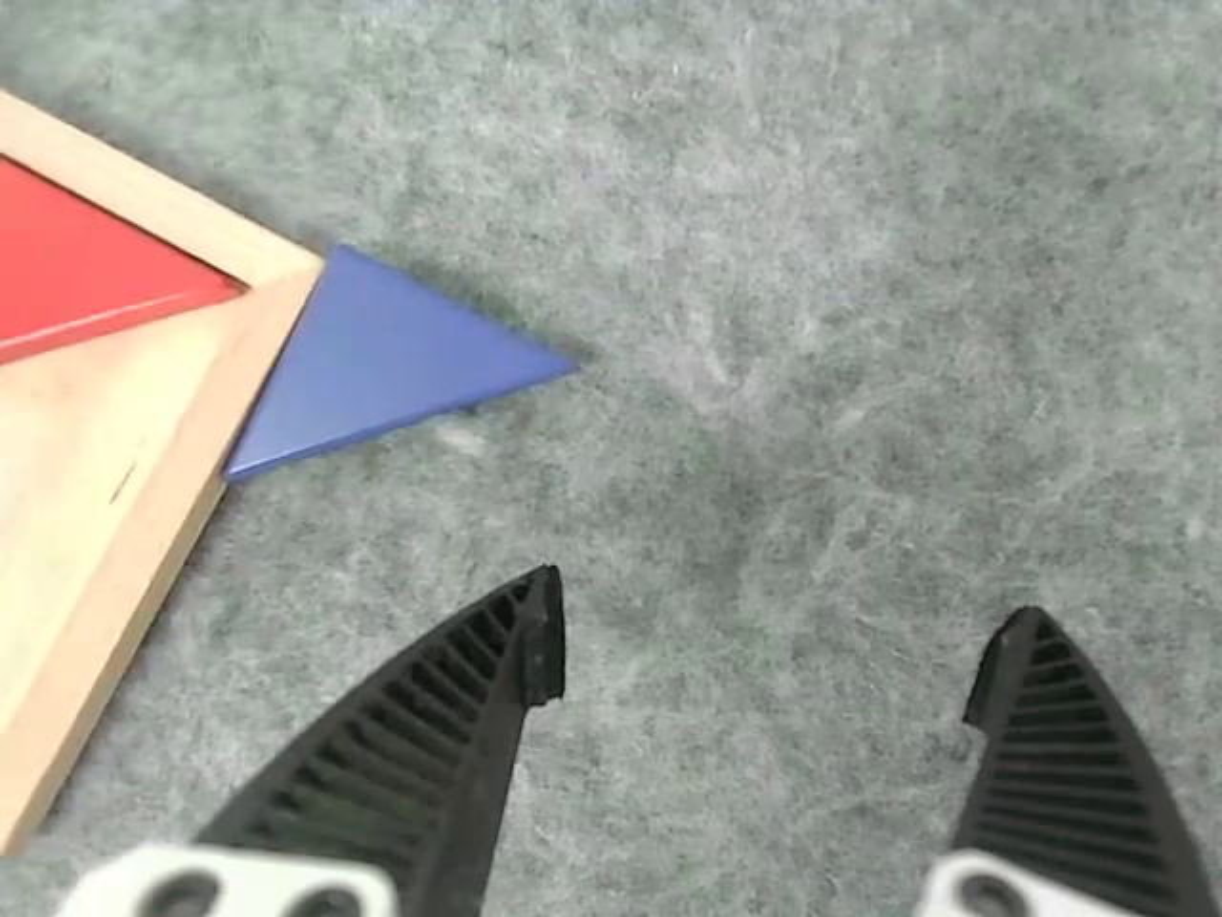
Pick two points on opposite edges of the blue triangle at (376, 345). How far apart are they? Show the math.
Physical size ≈ 3.5 cm
Edge pixels: (344, 246), (402, 426)
Size in pixels = sqrt((402 - 344)^2 + (426 - 246)^2) = 189 px
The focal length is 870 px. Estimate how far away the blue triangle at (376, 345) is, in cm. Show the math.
Depth = focal length * physical size / size in pixels = 870 * 3.5 / 189 = 16.1 cm
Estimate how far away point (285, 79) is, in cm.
17.5
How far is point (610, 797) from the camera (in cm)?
16.9
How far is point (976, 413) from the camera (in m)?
0.174
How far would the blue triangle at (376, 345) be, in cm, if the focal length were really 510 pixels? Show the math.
Depth = focal length * physical size / size in pixels = 510 * 3.5 / 189 = 9.4 cm
